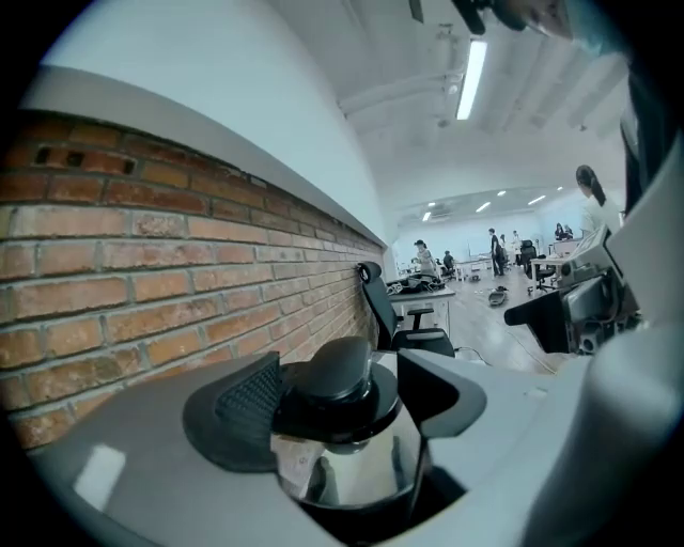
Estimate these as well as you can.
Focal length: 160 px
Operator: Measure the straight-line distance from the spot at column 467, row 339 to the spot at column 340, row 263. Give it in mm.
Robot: 2163 millimeters
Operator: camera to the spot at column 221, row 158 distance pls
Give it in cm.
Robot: 28.9 centimeters
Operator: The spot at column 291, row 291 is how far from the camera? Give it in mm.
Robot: 554 millimeters
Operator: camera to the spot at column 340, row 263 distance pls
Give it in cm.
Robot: 100.8 centimeters
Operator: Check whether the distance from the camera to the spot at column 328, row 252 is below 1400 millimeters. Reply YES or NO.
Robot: YES
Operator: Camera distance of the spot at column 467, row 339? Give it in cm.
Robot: 180.7 centimeters
